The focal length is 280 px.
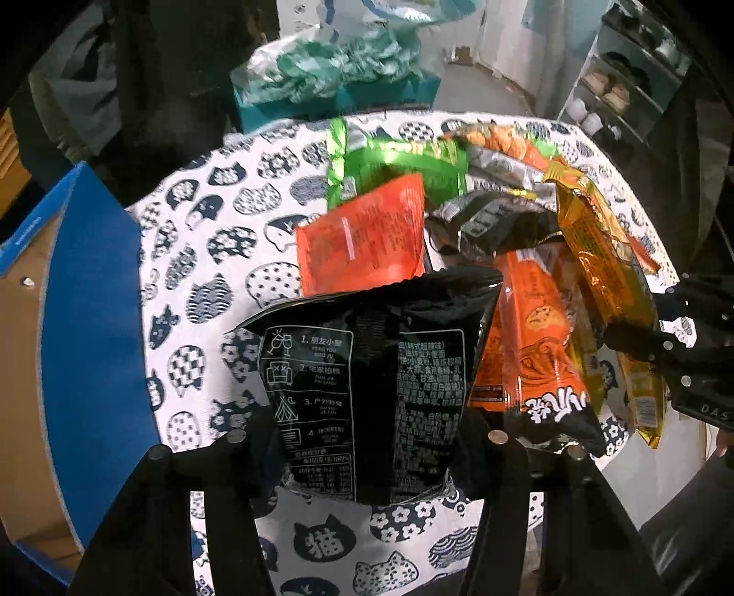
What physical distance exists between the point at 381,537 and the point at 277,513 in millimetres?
67

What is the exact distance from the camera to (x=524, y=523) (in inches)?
1.63

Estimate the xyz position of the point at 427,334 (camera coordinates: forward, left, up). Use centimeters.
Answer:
(8.0, -1.8, -0.7)

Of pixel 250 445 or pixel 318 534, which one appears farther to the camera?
pixel 318 534

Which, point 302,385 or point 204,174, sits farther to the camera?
point 204,174

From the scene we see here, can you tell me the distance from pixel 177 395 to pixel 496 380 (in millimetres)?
209

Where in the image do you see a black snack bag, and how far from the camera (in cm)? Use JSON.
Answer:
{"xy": [367, 381], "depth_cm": 8.1}

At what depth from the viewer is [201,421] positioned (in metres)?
0.15

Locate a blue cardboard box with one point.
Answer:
(87, 321)

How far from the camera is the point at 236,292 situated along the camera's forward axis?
0.621ft

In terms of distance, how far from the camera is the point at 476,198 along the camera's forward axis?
0.20 m

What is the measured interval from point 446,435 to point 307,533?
130 millimetres

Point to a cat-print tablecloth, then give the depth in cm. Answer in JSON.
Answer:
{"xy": [207, 257], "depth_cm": 19.6}

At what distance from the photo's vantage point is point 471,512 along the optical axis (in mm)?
138

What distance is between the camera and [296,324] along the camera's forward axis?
8.4 cm

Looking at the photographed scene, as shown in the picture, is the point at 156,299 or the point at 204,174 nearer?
the point at 156,299

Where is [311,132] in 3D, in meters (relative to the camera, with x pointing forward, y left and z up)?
(0.251, 0.057, 0.186)

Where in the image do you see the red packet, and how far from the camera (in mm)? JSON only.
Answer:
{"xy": [363, 239], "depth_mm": 178}

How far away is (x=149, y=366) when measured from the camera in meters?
0.18

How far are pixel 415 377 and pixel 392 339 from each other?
1.3cm

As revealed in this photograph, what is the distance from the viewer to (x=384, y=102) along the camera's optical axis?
1.236ft
